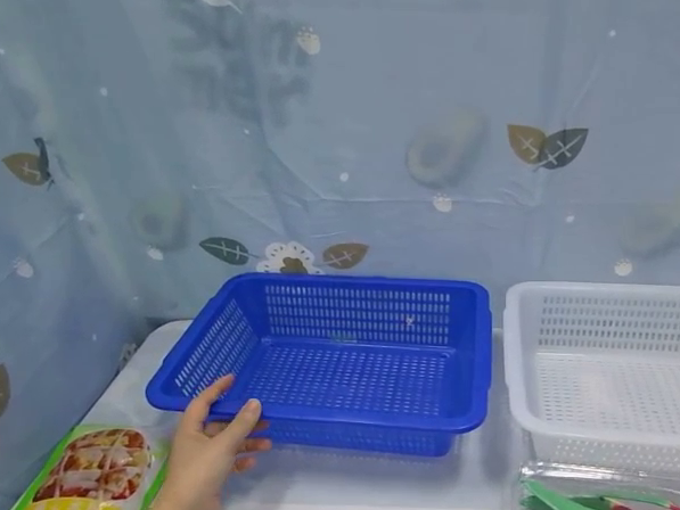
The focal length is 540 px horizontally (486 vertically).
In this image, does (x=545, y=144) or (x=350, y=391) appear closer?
(x=545, y=144)

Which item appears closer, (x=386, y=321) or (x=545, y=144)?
(x=545, y=144)

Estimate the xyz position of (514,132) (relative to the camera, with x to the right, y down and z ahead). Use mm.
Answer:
(187, -144, 584)

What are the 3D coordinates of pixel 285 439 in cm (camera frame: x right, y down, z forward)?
(-6.3, 23.5, 60.2)

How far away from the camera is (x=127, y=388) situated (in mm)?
721

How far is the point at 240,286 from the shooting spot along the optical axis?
28.12 inches

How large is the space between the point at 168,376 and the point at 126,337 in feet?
0.869

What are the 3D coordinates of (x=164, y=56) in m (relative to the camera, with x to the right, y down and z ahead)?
(-0.182, -0.228, 0.621)

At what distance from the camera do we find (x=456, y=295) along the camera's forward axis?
68.1 centimetres

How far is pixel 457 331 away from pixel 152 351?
1.464 feet

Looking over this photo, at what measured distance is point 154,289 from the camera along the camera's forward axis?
820 mm

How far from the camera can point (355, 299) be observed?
725 mm

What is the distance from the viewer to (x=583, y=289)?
2.163 ft

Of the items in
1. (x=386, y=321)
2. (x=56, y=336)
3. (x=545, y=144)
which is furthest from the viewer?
(x=386, y=321)

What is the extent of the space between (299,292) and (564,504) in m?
0.449

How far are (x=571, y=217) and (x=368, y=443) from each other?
0.376m

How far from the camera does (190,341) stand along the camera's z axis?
0.624 meters

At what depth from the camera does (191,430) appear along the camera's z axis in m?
0.477

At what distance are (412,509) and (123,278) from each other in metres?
0.536

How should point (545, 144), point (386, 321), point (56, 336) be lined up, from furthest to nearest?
point (386, 321), point (56, 336), point (545, 144)

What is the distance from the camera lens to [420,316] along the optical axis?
707 millimetres

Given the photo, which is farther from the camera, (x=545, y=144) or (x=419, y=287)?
(x=419, y=287)

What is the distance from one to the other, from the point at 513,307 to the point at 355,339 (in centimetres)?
23.0
